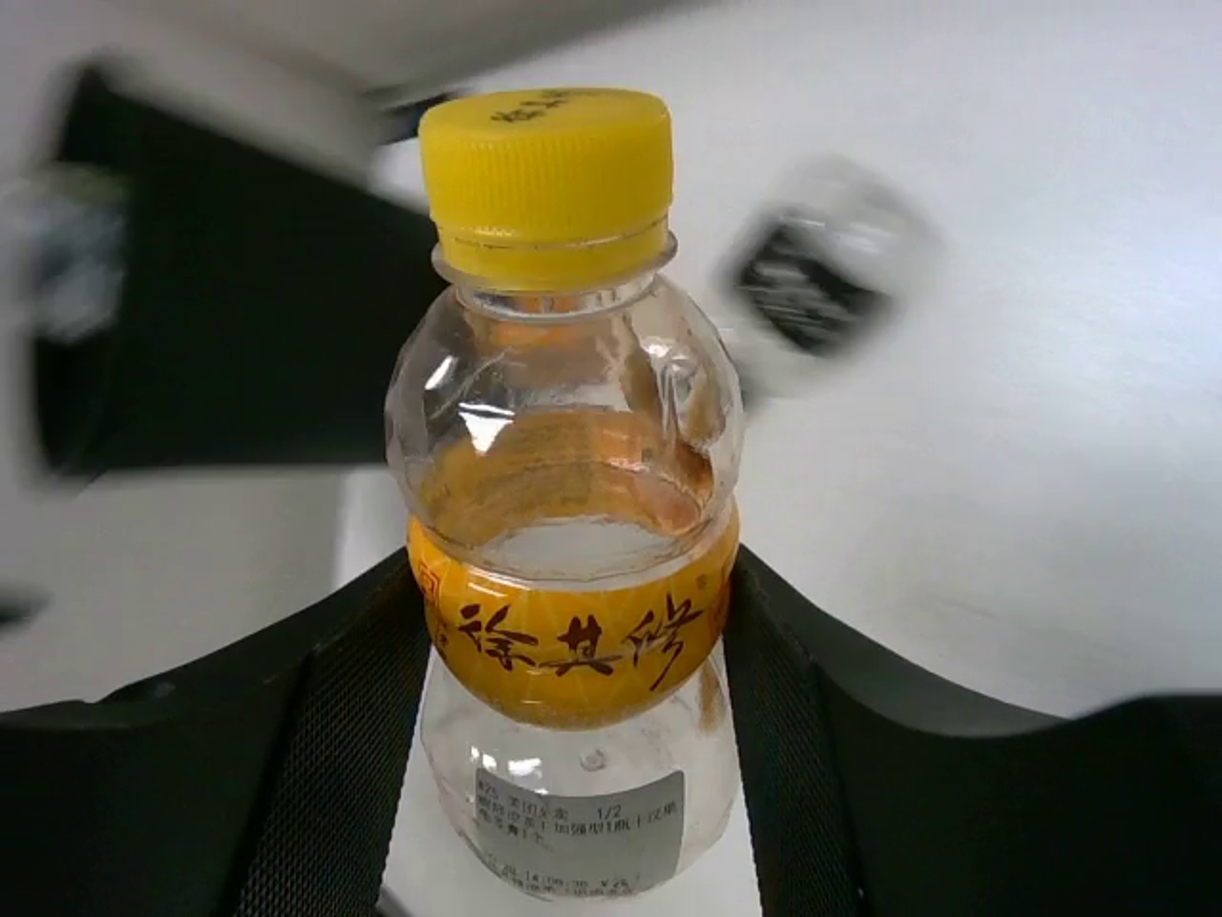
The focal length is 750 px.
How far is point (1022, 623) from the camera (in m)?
0.312
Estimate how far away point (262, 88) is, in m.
0.703
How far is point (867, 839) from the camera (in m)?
0.062
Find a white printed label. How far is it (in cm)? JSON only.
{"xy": [608, 845], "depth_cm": 12.3}
